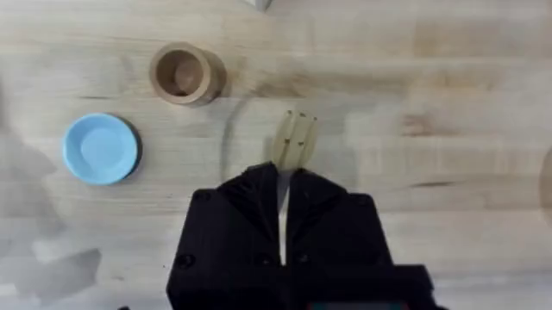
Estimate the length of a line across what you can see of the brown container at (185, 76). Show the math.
Real size ≈ 5.7 cm
Edges: (186, 43), (186, 104)
Apparent size = 104 − 43 = 61 px
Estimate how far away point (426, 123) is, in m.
0.376
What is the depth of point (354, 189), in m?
0.377
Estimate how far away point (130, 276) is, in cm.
37.1
